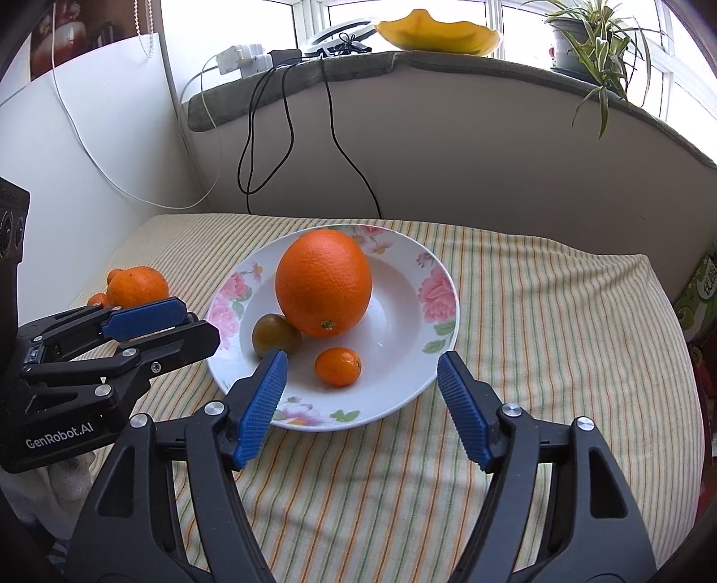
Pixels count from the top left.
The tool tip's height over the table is 5 centimeters.
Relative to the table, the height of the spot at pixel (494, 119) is 10 centimeters.
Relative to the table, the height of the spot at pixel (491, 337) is 0 centimeters.
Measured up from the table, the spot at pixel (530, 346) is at 0 centimeters.
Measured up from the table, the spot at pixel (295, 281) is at 6 centimeters.
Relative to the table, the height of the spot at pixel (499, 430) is 9 centimeters.
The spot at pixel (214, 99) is 17 centimeters above the table.
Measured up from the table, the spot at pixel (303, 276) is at 6 centimeters.
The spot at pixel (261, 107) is 13 centimeters above the table.
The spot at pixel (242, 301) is 2 centimeters above the table.
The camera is 17 centimeters above the table.
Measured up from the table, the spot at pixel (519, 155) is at 5 centimeters.
